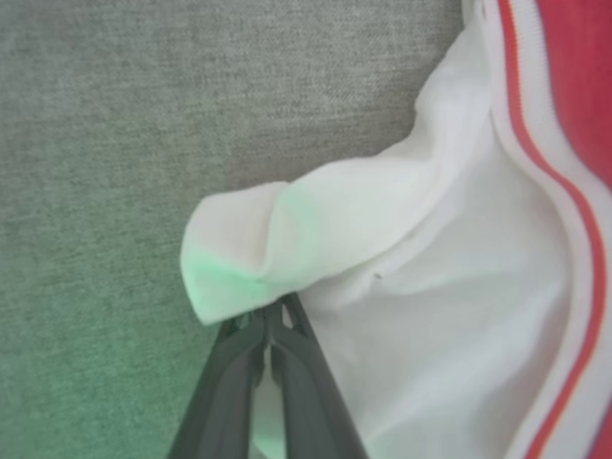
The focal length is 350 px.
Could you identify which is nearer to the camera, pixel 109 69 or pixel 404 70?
pixel 109 69

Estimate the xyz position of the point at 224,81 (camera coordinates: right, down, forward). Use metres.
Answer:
(-0.022, -0.040, 0.094)

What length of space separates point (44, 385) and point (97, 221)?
4.6 centimetres

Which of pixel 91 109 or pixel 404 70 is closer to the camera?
pixel 91 109

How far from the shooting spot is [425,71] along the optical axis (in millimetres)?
109

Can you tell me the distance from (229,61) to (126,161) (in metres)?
0.039

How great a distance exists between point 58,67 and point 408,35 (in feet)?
0.321

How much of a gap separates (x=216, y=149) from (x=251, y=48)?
0.029 meters

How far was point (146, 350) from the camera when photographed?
0.094 meters

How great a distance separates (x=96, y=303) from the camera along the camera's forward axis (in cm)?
8.9

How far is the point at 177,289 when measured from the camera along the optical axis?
0.309ft

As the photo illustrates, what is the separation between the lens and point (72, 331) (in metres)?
0.088

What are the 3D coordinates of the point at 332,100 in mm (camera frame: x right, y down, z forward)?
(7, -37, 102)

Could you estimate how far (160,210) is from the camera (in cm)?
9.1

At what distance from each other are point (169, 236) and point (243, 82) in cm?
4.7

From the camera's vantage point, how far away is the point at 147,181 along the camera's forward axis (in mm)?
90

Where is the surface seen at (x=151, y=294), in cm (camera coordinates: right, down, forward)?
(-4.2, 1.8, 9.2)

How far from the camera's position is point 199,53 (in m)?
0.091

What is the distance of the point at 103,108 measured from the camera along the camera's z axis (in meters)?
0.086

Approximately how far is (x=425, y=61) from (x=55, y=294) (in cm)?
12.4
